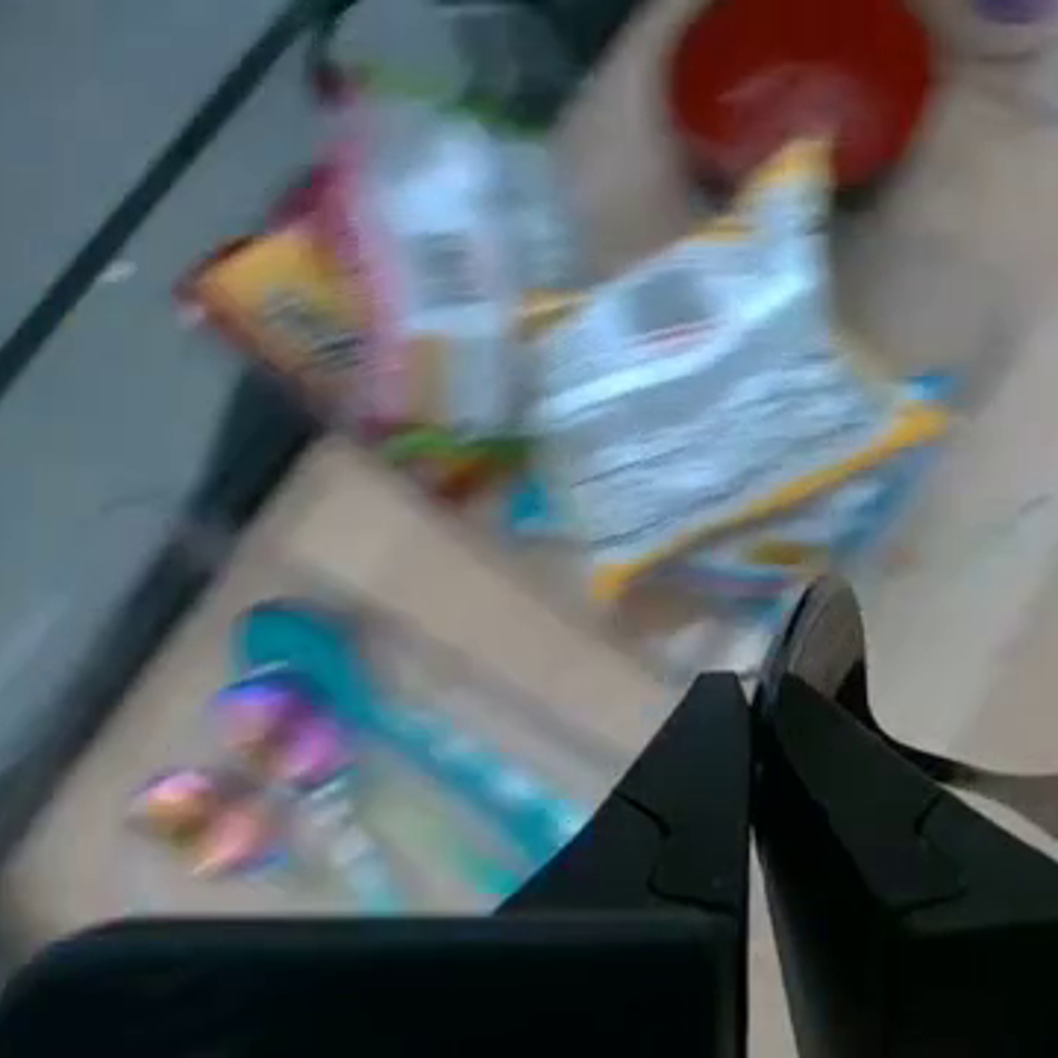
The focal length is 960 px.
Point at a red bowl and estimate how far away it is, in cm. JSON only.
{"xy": [794, 69], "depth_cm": 40.5}
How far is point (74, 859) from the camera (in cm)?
37.6
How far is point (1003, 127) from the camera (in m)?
0.430
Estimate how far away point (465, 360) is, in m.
0.331
